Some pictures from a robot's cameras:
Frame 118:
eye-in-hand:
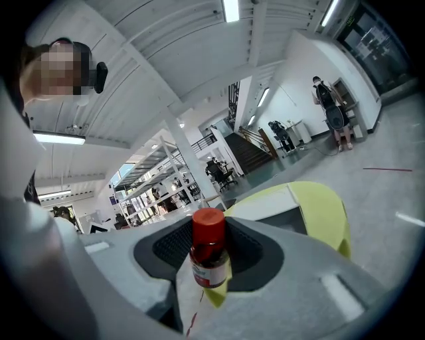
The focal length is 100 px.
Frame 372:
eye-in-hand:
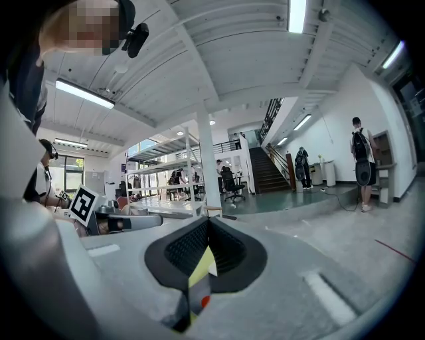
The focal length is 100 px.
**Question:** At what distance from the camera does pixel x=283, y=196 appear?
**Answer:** Depth: 2.33 meters.

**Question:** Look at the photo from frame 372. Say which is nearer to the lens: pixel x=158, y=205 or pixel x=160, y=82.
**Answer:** Pixel x=160, y=82, I think.

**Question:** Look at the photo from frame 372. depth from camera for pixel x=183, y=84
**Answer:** The depth is 1.58 meters.

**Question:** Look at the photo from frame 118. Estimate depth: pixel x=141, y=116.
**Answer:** Close to 1.90 meters.

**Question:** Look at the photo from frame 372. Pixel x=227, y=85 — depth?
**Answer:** Roughly 1.70 meters.

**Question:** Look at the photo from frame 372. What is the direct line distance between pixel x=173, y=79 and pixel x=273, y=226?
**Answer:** Straight line: 3.29 meters.

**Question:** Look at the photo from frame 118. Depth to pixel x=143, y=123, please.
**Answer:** 2.10 meters.

